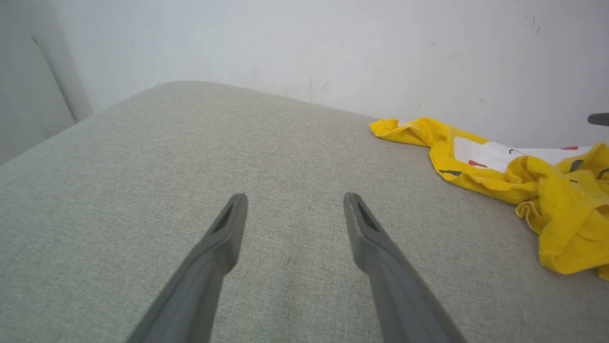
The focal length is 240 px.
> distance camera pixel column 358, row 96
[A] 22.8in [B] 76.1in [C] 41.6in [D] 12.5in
A
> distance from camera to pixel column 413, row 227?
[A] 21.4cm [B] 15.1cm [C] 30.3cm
A
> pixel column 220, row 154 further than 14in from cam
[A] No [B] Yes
A
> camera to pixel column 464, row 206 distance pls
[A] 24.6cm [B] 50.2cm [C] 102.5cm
A
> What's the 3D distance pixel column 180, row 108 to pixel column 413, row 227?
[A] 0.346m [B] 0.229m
A
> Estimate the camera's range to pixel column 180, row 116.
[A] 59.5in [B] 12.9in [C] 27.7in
B
